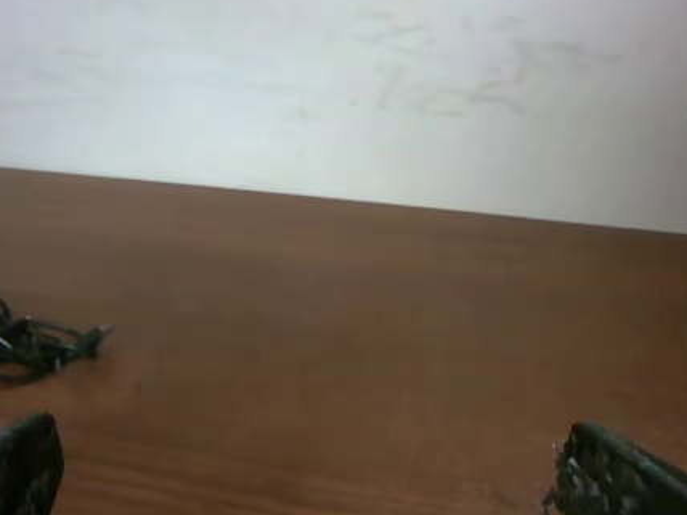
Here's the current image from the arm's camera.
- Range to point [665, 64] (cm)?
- The camera is 54.0 cm from point [665, 64].
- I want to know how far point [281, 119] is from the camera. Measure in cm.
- The camera is 59.1 cm from point [281, 119].
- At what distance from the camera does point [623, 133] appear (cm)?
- 57.6 cm, roughly.
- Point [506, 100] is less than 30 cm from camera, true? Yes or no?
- No.
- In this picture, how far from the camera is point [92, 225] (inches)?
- 20.5 in from the camera.
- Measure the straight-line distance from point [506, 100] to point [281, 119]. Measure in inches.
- 9.7 in
